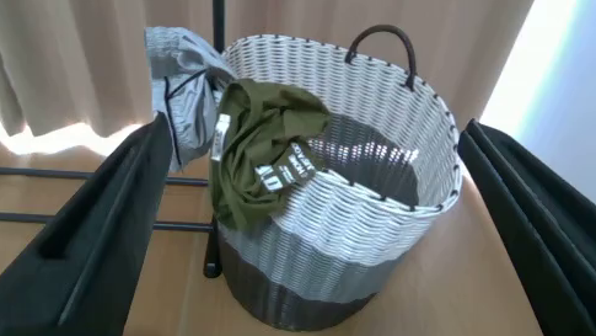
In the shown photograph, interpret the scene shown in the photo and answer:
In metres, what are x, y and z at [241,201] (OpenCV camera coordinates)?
(-0.069, 0.039, 0.491)

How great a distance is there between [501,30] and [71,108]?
3.806 feet

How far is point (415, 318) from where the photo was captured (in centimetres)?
81.5

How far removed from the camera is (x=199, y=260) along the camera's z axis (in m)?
0.853

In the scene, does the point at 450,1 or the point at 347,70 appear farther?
the point at 450,1

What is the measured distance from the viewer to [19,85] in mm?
995

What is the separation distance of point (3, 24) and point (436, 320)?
1153mm

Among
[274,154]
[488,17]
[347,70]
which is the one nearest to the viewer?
[274,154]

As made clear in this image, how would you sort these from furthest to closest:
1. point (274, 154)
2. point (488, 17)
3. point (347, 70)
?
point (488, 17)
point (347, 70)
point (274, 154)

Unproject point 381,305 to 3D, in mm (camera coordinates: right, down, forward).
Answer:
(167, 276, 825)

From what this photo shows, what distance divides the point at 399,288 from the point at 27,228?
0.814 m

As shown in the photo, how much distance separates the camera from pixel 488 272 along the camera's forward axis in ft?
3.038

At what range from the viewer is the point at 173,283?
0.810 m

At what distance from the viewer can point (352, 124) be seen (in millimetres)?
780

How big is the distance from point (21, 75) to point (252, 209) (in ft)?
2.827

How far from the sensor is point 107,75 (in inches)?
41.10

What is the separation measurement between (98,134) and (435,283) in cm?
93.8

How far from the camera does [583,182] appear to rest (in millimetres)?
863

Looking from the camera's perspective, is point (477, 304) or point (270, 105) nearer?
point (270, 105)

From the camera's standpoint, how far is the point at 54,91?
1.054 metres

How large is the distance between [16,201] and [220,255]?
20.70 inches

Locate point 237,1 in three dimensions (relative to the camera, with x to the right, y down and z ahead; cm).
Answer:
(-15.1, -41.6, 98.2)
